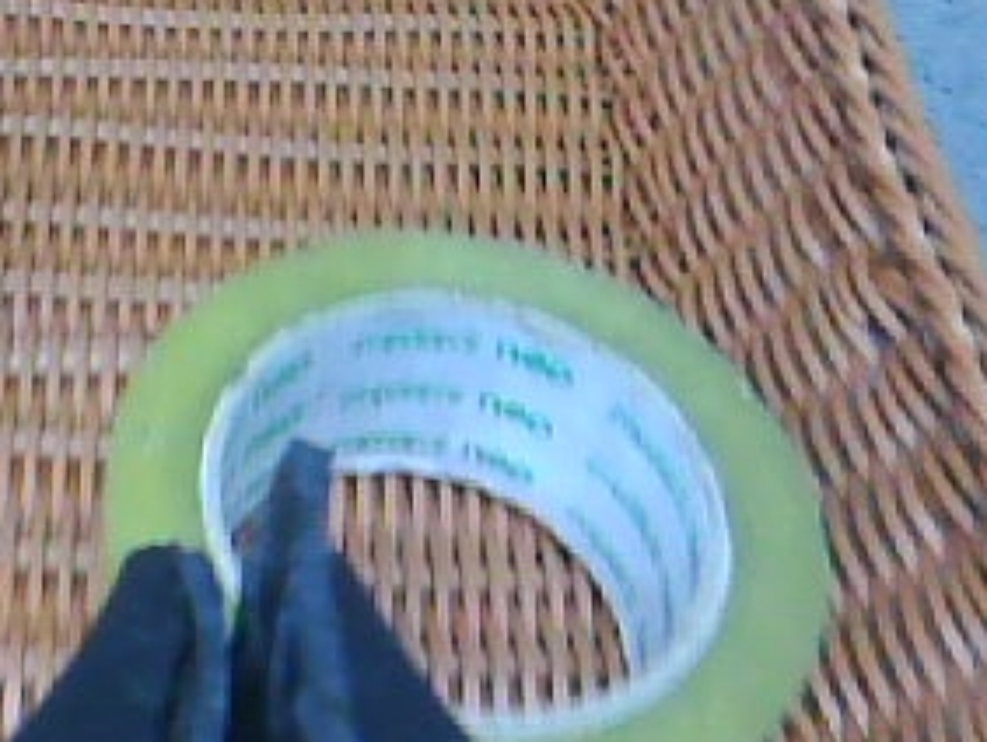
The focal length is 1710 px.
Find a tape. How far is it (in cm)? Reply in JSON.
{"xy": [481, 362], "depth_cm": 29.5}
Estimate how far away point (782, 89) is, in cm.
35.3
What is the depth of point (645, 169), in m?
0.383
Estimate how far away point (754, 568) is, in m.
0.258
